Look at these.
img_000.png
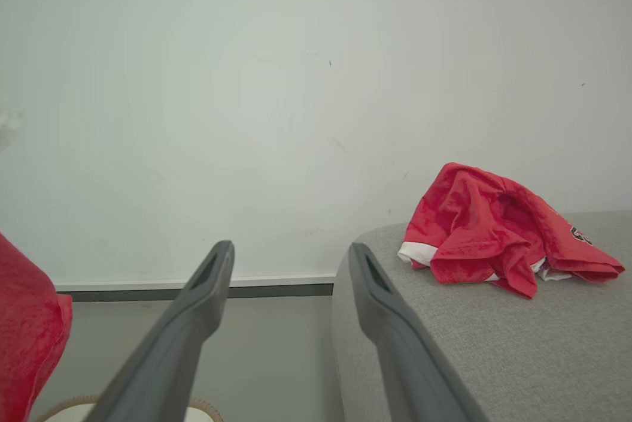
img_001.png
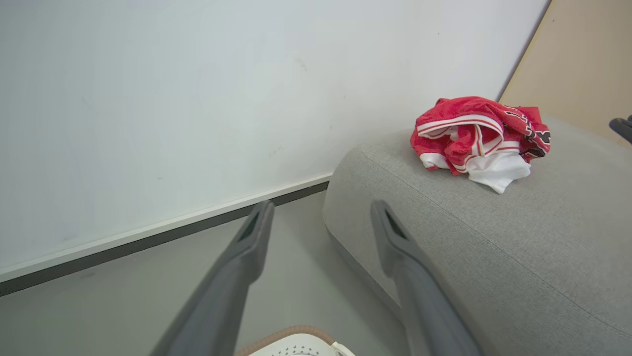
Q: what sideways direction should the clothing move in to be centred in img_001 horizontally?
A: left
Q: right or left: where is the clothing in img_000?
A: right
